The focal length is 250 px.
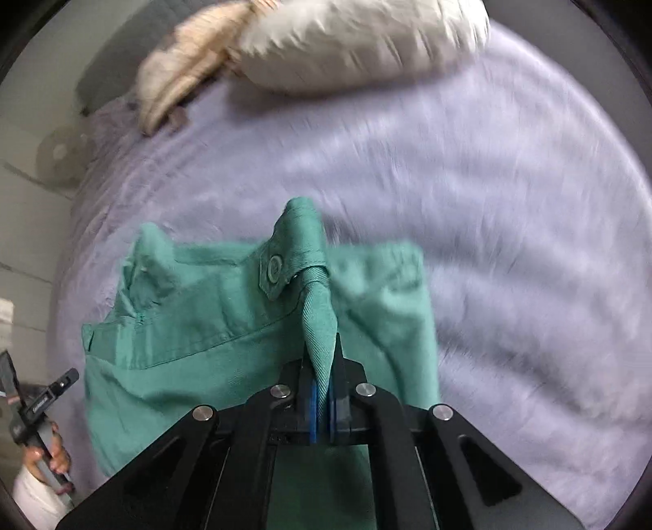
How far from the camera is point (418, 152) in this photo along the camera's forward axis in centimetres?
15.9

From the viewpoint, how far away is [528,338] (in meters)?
0.103

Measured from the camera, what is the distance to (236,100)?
288mm

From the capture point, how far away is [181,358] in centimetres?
15.9

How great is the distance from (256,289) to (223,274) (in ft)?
0.104

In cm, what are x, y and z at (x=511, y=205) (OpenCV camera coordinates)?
(12.3, -4.6, 12.3)

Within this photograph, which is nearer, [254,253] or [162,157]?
[254,253]

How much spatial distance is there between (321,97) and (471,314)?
0.253m

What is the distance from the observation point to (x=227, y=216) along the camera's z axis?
0.205 meters

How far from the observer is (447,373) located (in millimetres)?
119

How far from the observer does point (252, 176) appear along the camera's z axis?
8.39 inches

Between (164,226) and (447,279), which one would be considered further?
(164,226)

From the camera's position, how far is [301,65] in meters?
0.193

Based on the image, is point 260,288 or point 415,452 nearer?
point 415,452

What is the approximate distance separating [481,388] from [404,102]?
0.233 meters

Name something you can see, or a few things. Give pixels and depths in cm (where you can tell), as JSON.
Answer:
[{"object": "fan", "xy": [57, 157]}, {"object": "trousers", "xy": [196, 334], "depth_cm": 15.8}, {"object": "button", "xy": [274, 268], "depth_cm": 13.8}]

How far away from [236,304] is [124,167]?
539mm

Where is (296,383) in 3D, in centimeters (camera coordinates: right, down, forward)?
(-0.9, 3.7, 8.1)
